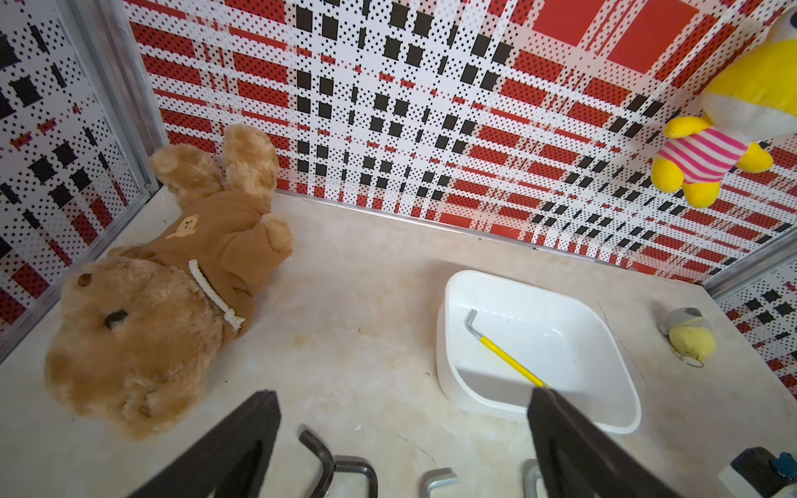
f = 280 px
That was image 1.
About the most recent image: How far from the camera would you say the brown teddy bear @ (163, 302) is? 0.228 m.
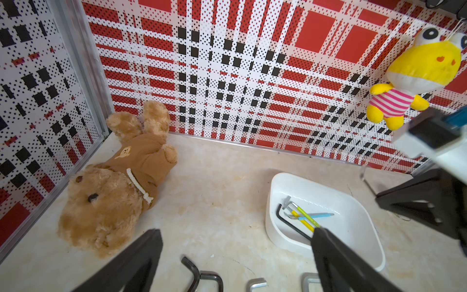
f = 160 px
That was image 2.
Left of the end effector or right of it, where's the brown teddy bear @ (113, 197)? Left.
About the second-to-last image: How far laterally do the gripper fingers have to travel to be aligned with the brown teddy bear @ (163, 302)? 0.195 m left.
